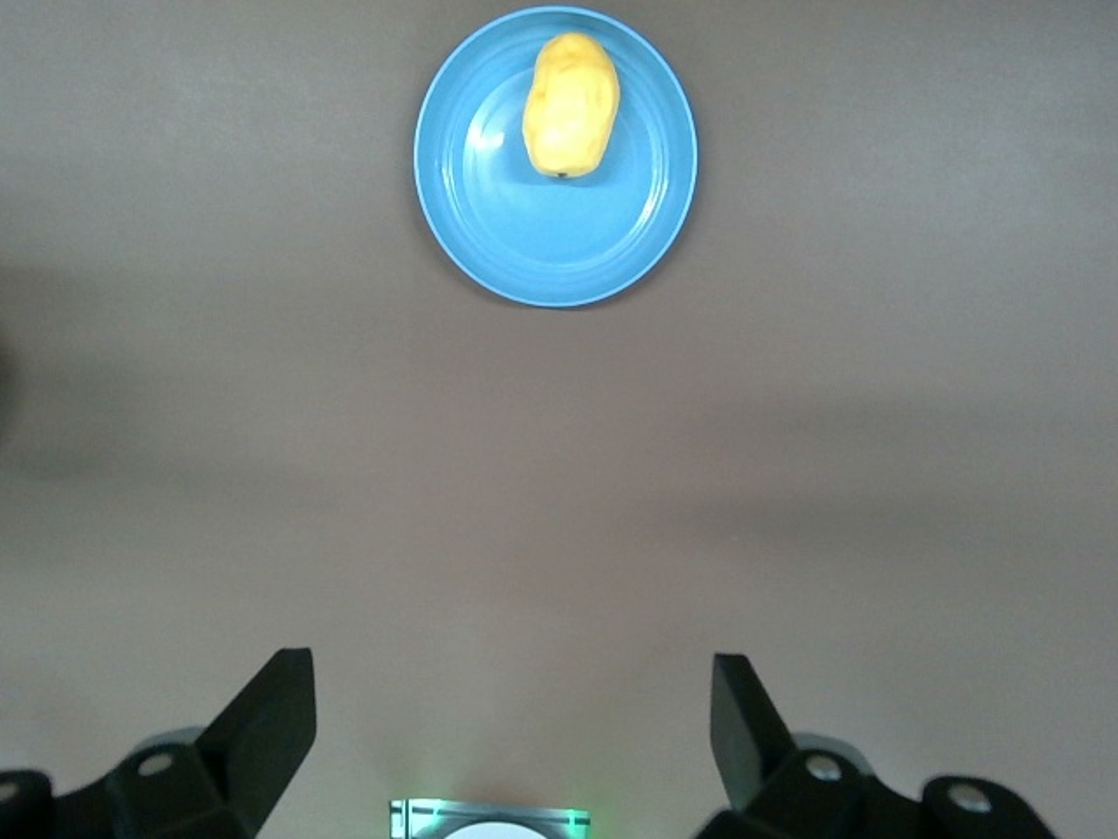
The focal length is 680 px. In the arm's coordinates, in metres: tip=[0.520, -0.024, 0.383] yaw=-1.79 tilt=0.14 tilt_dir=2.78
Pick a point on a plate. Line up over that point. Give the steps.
Plate: at (542, 240)
Where the gripper would land: (554, 376)
Offset right in the picture: about -0.007 m
Offset up in the picture: about 0.105 m
Picture right, in the arm's axes = (cos(yaw), sin(yaw)) = (cos(-1.79), sin(-1.79)) = (-0.217, -0.976)
Picture up, in the arm's axes = (-sin(yaw), cos(yaw)) = (0.976, -0.217)
Move = offset right * picture right + offset up * picture up = -0.007 * (-0.217, -0.976) + 0.105 * (0.976, -0.217) = (0.104, -0.016) m
New position = tip + move = (0.520, -0.024) + (0.104, -0.016) = (0.624, -0.040) m
Distance to move = sqrt(0.104^2 + (-0.016)^2) = 0.105 m
Lined up to begin with (within 0.02 m)? 0.105 >= 0.02, so no
